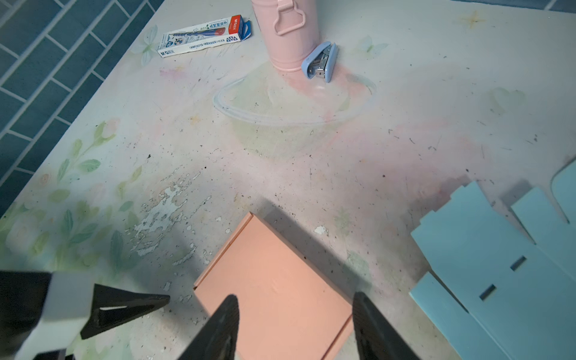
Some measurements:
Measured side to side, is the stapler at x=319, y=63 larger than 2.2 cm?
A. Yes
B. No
A. Yes
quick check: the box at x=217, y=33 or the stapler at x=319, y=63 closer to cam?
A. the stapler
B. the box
A. the stapler
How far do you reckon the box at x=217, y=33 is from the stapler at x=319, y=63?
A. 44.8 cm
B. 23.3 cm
B. 23.3 cm
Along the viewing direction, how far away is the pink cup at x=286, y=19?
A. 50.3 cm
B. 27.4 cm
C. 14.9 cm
B. 27.4 cm
